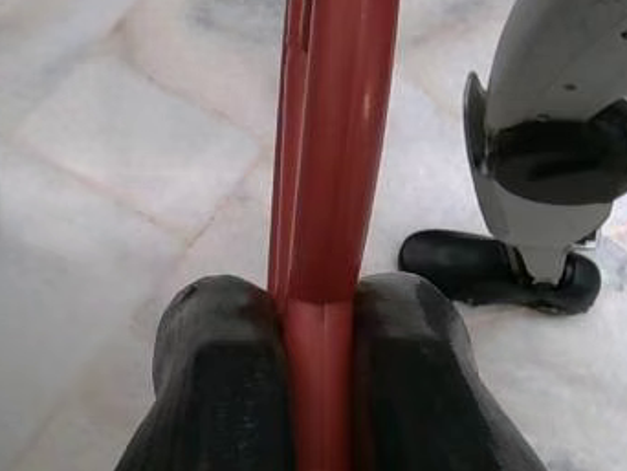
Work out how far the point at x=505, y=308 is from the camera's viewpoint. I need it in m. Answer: Roughly 0.745 m.
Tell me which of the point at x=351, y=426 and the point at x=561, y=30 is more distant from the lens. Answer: The point at x=561, y=30 is further away.
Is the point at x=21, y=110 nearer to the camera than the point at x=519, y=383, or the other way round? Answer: The point at x=519, y=383 sits closer.
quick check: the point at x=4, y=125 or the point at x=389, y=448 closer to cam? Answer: The nearer one is the point at x=389, y=448.
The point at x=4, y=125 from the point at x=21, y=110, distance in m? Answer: roughly 0.026 m
